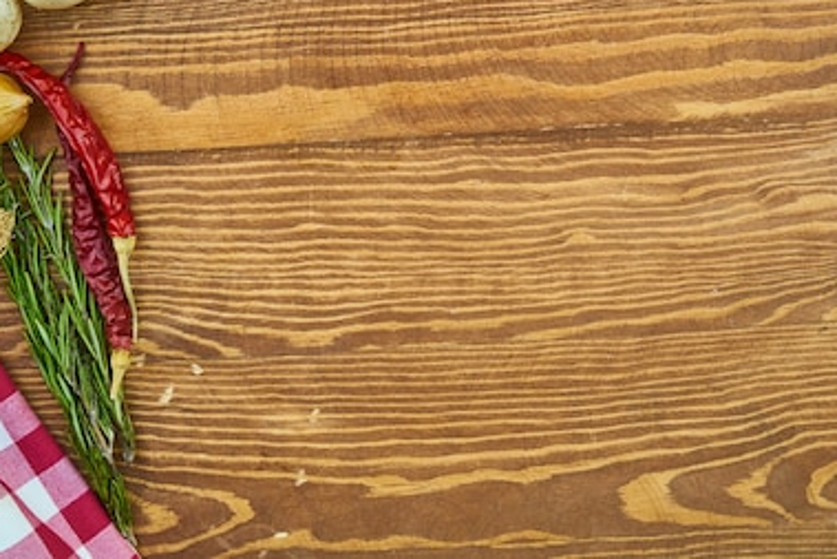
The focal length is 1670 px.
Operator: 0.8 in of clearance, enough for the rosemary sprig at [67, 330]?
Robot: No
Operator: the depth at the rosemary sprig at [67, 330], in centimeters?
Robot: 79.2 cm
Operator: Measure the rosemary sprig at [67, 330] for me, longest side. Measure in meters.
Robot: 0.200 m
